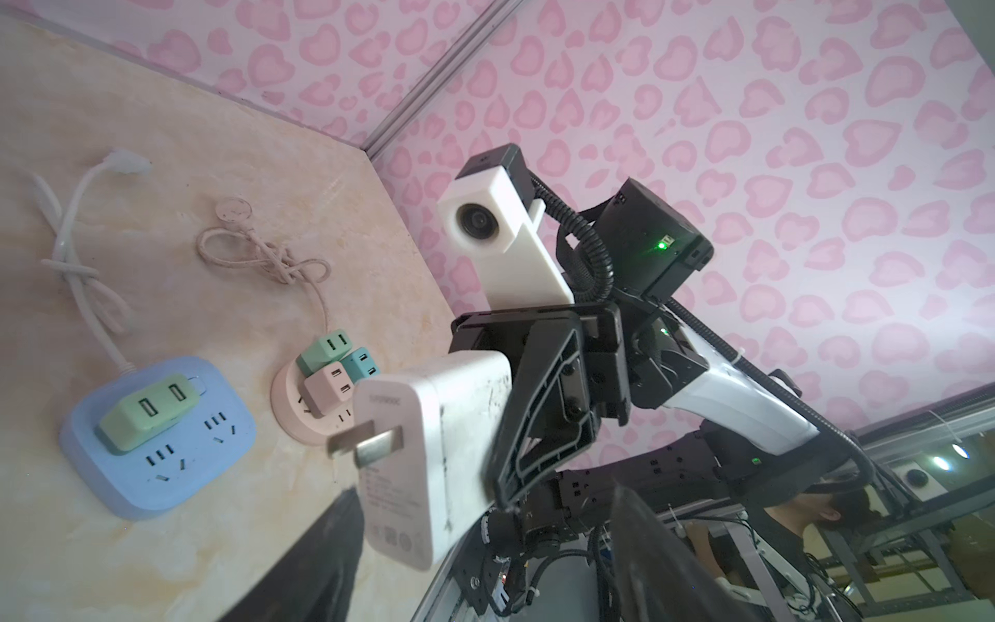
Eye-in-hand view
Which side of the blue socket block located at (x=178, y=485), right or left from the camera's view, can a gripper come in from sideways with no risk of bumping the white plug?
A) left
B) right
A)
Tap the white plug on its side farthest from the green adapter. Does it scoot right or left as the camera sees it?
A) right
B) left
B)
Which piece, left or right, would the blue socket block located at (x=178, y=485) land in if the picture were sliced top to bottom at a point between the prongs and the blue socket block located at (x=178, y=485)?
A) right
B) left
B)
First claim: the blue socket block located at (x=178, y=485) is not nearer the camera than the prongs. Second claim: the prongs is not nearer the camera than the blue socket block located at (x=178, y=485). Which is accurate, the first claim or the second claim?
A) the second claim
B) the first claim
B)
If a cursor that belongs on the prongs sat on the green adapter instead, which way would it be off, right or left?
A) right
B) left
B)
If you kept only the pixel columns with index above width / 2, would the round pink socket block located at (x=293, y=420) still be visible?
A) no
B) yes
A)
